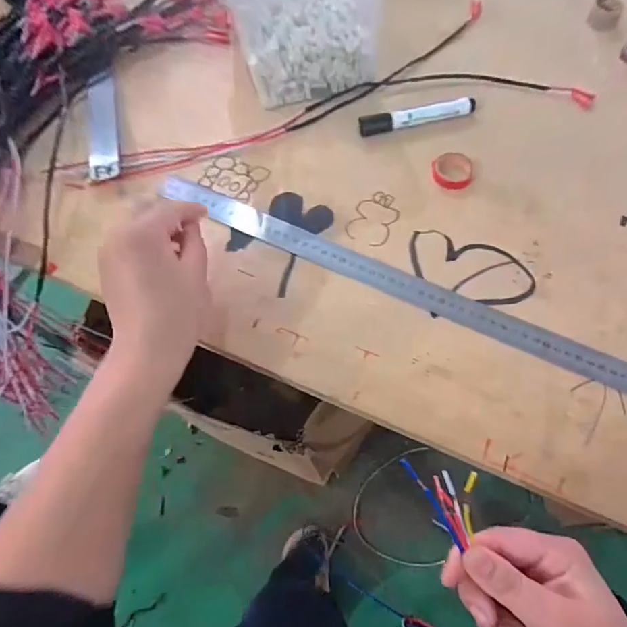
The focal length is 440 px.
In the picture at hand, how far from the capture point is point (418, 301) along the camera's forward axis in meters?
0.390

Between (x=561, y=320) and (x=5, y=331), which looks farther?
(x=5, y=331)

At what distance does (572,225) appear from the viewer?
0.411 meters

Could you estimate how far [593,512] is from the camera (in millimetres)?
282

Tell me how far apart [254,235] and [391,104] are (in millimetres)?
222

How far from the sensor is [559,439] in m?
0.312

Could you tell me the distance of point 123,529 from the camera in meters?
0.298

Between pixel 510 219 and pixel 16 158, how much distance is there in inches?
18.92

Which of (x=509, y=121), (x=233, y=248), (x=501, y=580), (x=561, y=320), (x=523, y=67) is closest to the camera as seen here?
(x=501, y=580)

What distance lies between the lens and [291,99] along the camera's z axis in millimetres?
528

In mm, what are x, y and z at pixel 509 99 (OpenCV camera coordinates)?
(221, -233, 498)

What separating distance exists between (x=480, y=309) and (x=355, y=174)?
19.2 cm

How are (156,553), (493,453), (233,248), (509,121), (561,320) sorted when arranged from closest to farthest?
(493,453), (561,320), (233,248), (509,121), (156,553)

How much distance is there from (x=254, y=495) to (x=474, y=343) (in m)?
0.825

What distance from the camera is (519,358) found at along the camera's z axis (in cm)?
35.0

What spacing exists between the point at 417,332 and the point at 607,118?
350mm

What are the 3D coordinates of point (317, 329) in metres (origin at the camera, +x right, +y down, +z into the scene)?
(0.006, 0.016, 0.387)

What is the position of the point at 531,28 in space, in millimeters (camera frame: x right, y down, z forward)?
(272, -344, 558)

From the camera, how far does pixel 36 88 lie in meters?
0.529

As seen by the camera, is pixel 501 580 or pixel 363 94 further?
pixel 363 94

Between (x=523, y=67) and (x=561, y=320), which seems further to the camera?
(x=523, y=67)

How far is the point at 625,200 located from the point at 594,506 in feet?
1.028

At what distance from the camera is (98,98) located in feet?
1.771
